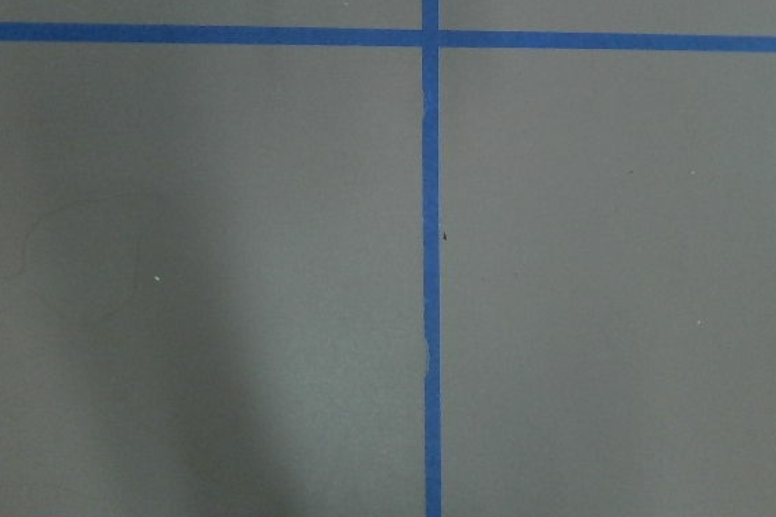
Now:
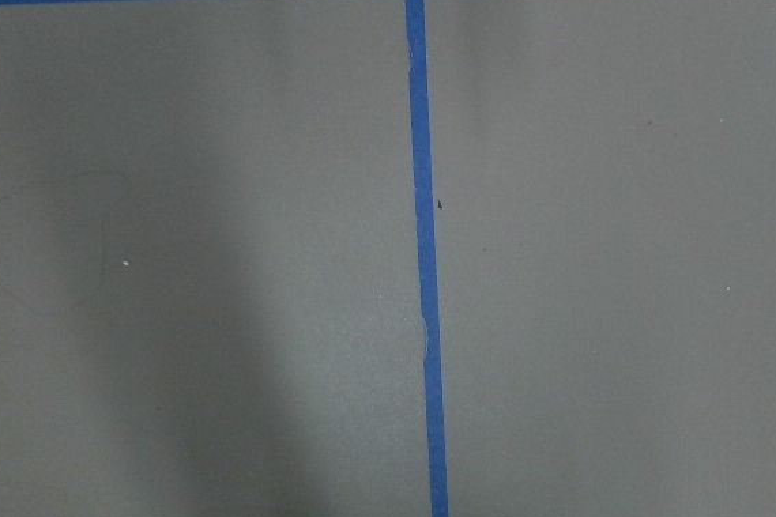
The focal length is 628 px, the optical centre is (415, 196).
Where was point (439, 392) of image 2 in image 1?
[436, 409]
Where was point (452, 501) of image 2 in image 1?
[444, 514]
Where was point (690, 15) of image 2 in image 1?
[667, 80]
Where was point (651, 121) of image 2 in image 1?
[632, 171]
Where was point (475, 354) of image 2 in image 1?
[471, 375]
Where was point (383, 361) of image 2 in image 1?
[387, 378]
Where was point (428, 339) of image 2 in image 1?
[428, 359]
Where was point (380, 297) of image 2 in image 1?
[387, 319]
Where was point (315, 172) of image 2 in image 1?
[335, 202]
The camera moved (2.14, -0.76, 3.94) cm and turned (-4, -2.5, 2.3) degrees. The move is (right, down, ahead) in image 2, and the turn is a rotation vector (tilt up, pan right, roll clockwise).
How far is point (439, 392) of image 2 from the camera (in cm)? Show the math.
In image 1: (436, 409)
Lens distortion: small
Without the rotation = (436, 409) rotated by (4, 2.5, -2.3) degrees = (470, 360)
Parallax in y = 360 − 392 = -32 px
Pixels from centre = 360 − 196 = 164 px
Depth = (focal length × move down − pixels from centre × move ahead) / parallax = (628 × (-0.76) − 164 × 3.94) / (-32) = (-477.28 − 646.16) / (-32) = -1123.44 / (-32) = 35.1 cm
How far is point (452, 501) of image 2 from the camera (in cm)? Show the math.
In image 1: (444, 514)
Lens distortion: small
Without the rotation = (444, 514) rotated by (4, 2.5, -2.3) degrees = (482, 460)
Parallax in y = 460 − 501 = -41 px
Pixels from centre = 460 − 196 = 264 px
Depth = (focal length × move down − pixels from centre × move ahead) / parallax = (628 × (-0.76) − 264 × 3.94) / (-41) = (-477.28 − 1040.16) / (-41) = -1517.44 / (-41) = 37.0 cm
